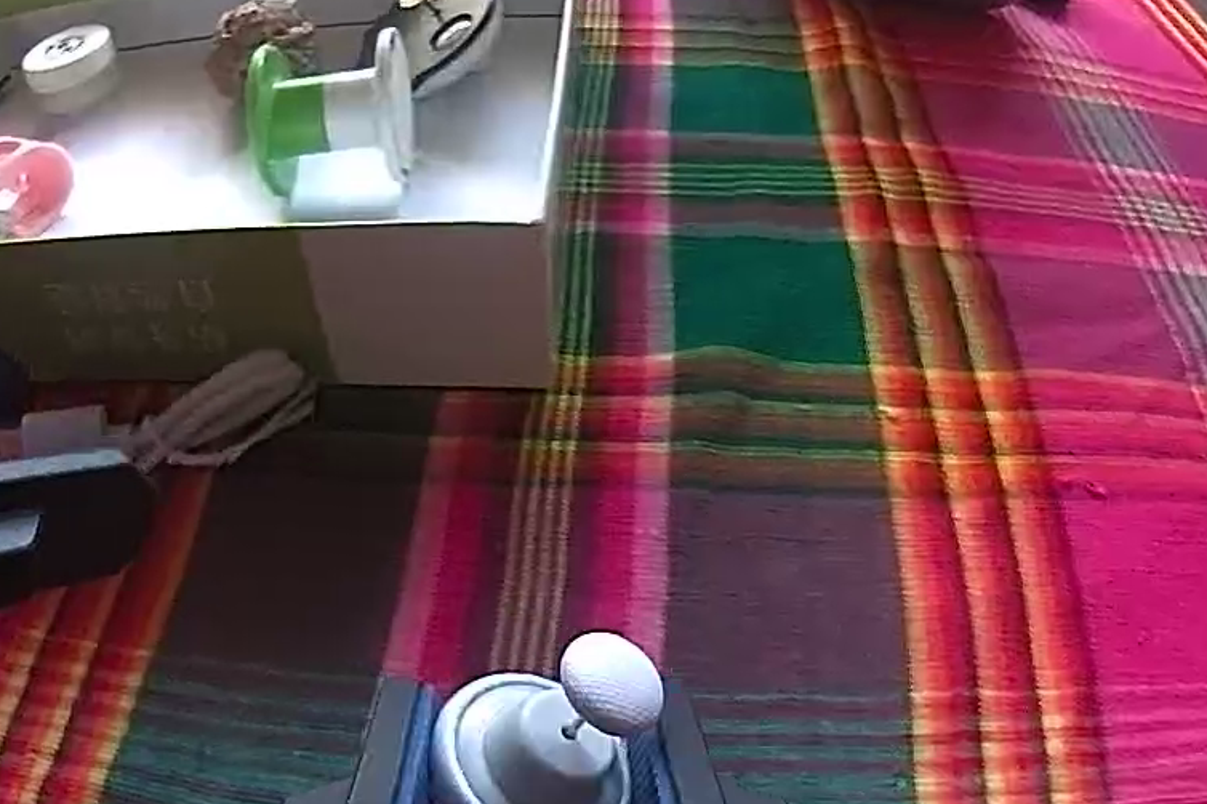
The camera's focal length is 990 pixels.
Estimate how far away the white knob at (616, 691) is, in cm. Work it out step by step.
Real size ≈ 1.2 cm
Edge pixels: (583, 635), (639, 730)
Apparent size = √((639 − 583)² + (730 − 635)²) = 110 px
Distance = focal length × real size ÷ apparent size = 990 × 1.2 ÷ 110 = 10.8 cm
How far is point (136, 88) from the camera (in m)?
0.247
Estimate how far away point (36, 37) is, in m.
0.262
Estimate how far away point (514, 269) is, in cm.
14.5
